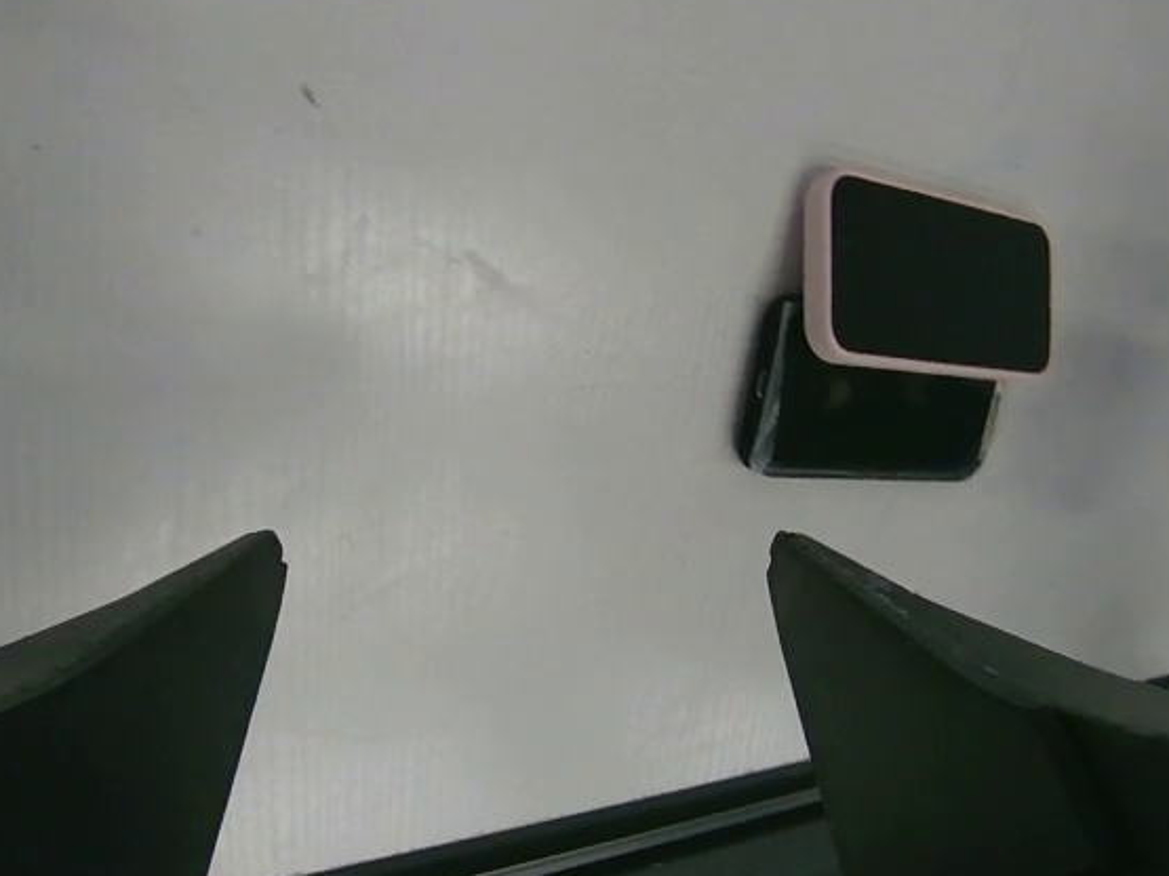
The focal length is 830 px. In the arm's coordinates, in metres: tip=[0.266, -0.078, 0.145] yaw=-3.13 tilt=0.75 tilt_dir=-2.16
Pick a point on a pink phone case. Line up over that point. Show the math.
Pink phone case: pixel (818, 327)
Going straight down, the gripper lands at: (334, 406)
Offset right in the image ≈ 0.181 m
Offset up in the image ≈ 0.016 m
Image right, in the arm's axes = (cos(yaw), sin(yaw)) = (cos(-3.13), sin(-3.13)) = (-1.000, -0.012)
Image up, in the arm's axes = (-sin(yaw), cos(yaw)) = (0.012, -1.000)
Move = offset right × image right + offset up × image up = 0.181 × (-1.000, -0.012) + 0.016 × (0.012, -1.000) = (-0.181, -0.018) m
New position = tip + move = (0.266, -0.078) + (-0.181, -0.018) = (0.085, -0.096) m
Distance to move = √((-0.181)² + (-0.018)²) = 0.182 m
Lined up already (within 0.02 m)? 0.182 ≥ 0.02, so no
